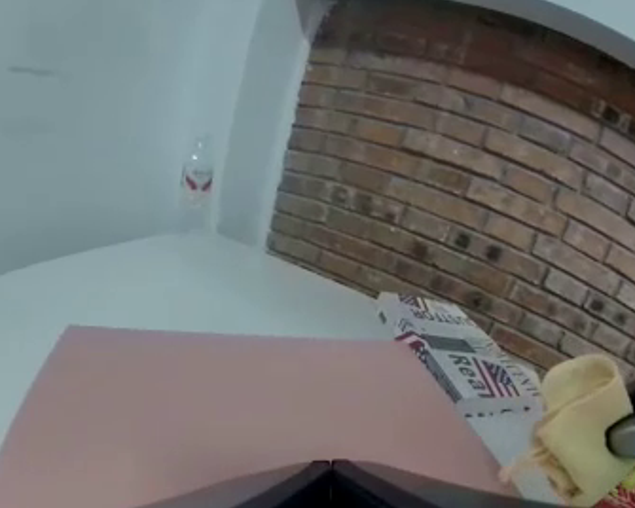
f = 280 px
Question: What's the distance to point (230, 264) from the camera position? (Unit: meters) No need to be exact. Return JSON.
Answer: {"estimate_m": 0.53}

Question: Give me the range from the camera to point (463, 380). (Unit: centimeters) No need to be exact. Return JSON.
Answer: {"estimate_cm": 29}

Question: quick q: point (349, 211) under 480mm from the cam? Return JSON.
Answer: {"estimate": false}

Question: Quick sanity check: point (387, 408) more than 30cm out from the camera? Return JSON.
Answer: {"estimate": false}

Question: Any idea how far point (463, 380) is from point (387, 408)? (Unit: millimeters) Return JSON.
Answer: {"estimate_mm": 153}

